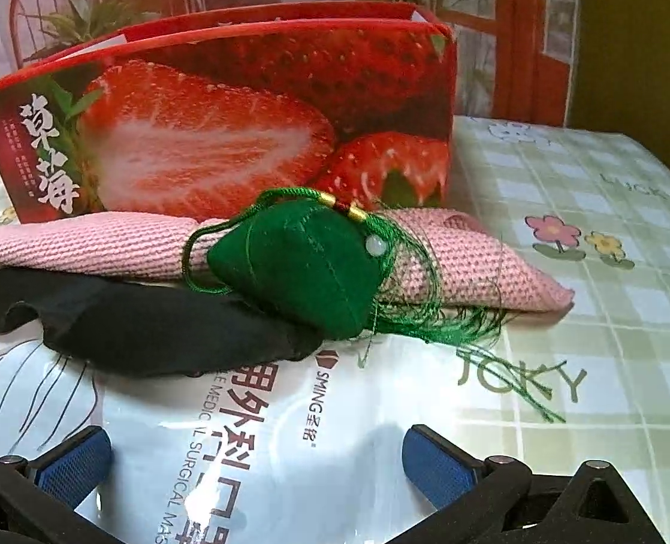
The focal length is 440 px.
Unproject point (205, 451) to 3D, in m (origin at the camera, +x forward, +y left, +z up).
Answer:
(0.135, 0.042, -0.059)

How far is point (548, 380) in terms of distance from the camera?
180mm

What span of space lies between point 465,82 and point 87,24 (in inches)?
22.70

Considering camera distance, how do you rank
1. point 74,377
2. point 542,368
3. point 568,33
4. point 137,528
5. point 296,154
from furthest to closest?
1. point 568,33
2. point 296,154
3. point 542,368
4. point 74,377
5. point 137,528

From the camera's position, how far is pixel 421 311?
20.6cm

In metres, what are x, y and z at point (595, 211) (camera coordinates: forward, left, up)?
(0.305, -0.205, 0.052)

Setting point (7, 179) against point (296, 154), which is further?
point (7, 179)

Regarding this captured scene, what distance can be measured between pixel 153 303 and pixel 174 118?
10.7cm

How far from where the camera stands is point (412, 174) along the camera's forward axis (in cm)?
23.0

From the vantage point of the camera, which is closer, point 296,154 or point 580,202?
point 296,154

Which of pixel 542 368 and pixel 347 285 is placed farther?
pixel 542 368

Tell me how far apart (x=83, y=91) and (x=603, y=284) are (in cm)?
32.1

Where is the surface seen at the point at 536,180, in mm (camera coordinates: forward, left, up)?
(344, -170, 79)

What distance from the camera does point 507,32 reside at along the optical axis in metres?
0.481

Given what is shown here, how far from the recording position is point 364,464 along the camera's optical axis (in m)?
0.143

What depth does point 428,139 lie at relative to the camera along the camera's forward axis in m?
0.217

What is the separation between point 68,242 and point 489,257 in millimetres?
226

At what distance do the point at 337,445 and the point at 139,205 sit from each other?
0.646 ft

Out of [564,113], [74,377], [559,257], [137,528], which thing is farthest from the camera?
[564,113]

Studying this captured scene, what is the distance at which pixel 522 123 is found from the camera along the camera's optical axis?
1.604 feet

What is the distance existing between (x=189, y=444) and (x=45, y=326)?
9.3 cm

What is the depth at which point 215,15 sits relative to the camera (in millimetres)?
379

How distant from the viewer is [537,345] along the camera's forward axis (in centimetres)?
19.7
